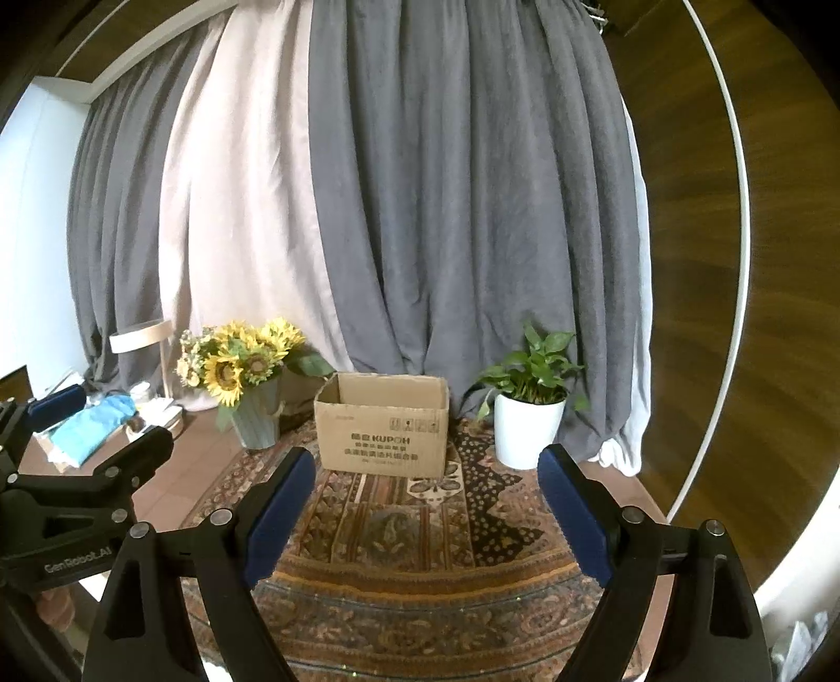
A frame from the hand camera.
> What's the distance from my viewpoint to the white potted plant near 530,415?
Approximately 54.0 cm
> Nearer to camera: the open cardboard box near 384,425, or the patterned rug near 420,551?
The patterned rug
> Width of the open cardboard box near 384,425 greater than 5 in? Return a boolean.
True
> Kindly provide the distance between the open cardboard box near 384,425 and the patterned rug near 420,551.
Approximately 21.5 cm
